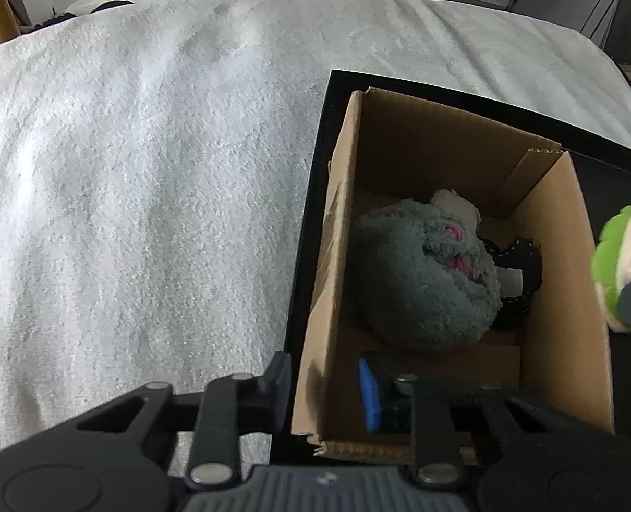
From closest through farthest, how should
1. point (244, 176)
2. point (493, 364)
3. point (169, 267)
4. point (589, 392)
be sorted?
point (589, 392), point (493, 364), point (169, 267), point (244, 176)

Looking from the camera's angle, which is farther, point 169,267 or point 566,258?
point 169,267

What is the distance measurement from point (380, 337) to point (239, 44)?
0.35 metres

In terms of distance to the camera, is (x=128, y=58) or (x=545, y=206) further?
(x=128, y=58)

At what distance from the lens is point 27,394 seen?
0.20 m

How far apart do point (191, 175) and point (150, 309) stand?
0.11m

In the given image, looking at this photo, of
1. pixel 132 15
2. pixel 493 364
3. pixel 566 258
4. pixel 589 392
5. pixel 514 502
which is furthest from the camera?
pixel 132 15

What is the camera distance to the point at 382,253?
197mm

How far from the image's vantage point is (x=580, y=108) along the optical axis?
14.95 inches

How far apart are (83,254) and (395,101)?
0.786ft

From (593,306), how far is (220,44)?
1.392 feet

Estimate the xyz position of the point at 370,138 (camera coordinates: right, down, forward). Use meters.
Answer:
(0.034, -0.074, 0.236)

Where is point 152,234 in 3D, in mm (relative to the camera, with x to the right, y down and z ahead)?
(-117, -16, 263)

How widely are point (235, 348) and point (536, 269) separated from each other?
0.20 metres

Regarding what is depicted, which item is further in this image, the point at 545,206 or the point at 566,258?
the point at 545,206

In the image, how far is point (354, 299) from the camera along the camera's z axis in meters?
0.22

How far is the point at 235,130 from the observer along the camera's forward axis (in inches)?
12.42

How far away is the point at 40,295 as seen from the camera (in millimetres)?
237

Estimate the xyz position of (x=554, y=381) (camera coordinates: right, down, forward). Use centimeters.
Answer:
(14.0, 7.3, 18.7)

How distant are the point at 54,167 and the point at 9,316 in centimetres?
14.2

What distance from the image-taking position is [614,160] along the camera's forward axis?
329mm

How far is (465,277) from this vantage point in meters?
0.19

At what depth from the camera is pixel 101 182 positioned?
0.29 meters
